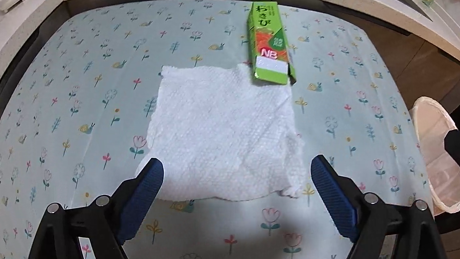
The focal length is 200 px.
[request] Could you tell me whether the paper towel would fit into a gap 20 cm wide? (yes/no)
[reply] Yes
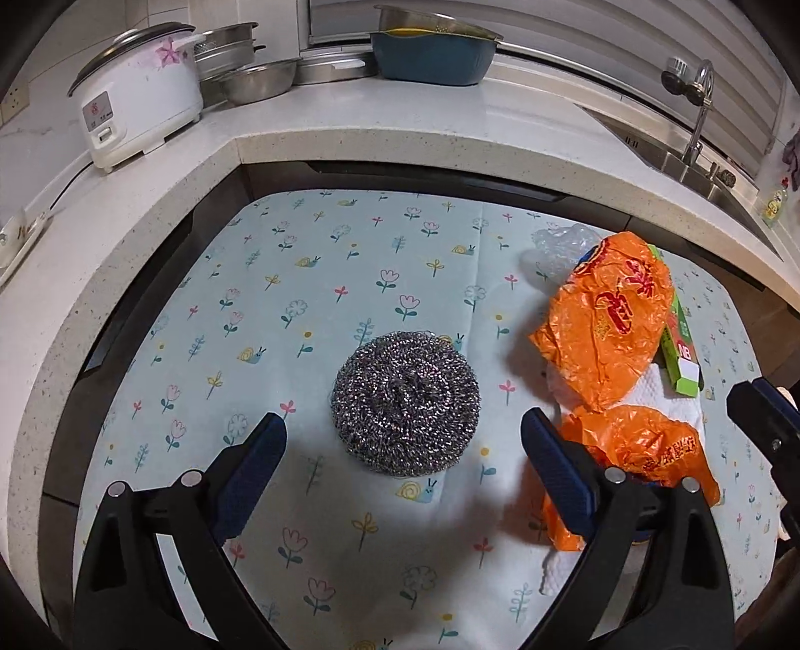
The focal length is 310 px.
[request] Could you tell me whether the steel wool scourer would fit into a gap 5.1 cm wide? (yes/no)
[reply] No
